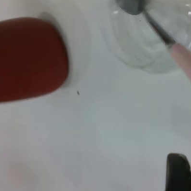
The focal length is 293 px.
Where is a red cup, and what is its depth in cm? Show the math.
Position in the image: (18, 58)
Opposite edges: (12, 19), (25, 98)
Apparent size = √((25 - 12)² + (98 - 19)²) = 80 px
True size ≈ 8.6 cm
Distance = focal length · true size / apparent size = 293 · 8.6 / 80 = 31.5 cm
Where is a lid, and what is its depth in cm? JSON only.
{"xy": [159, 20], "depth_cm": 21.5}
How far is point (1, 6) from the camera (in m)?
0.436
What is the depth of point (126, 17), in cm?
24.1
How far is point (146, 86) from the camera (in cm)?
25.0
